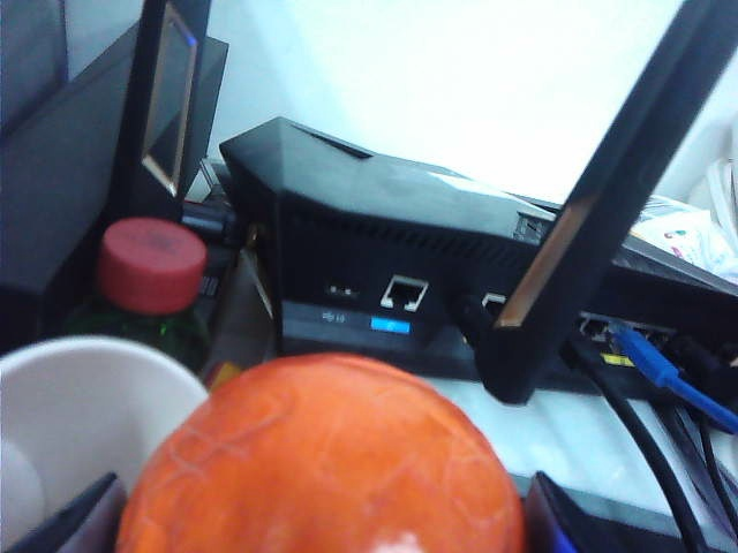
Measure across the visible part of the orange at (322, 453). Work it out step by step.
Actual size ≈ 5.9 cm
Edges: (155, 453), (495, 453)
Apparent size = 495 − 155 = 340 px
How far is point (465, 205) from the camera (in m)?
0.235
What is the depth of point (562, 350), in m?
0.206
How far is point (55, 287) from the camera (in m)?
0.146
